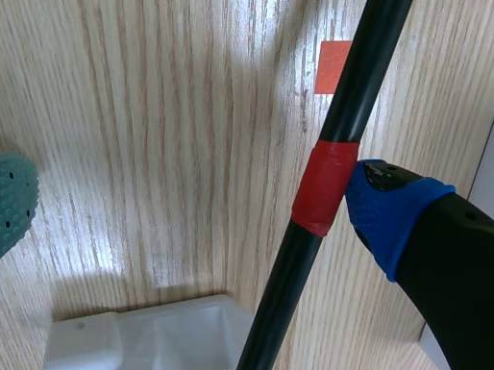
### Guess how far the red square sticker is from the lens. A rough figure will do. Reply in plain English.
I'd estimate 0.13 metres.

